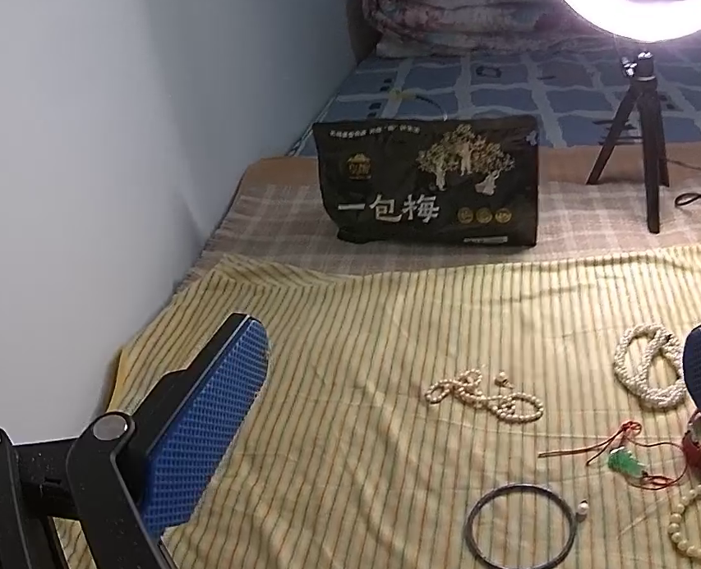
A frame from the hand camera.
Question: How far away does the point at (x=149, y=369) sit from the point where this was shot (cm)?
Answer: Depth: 46.7 centimeters.

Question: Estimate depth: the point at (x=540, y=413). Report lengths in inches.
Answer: About 14.4 inches from the camera.

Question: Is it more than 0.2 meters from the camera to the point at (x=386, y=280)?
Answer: yes

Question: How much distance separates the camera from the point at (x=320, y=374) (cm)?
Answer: Maybe 43.9 centimeters.

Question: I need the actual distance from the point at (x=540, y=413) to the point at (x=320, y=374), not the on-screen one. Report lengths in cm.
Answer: Around 18.5 centimeters, point to point.

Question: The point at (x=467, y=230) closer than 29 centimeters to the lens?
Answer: no

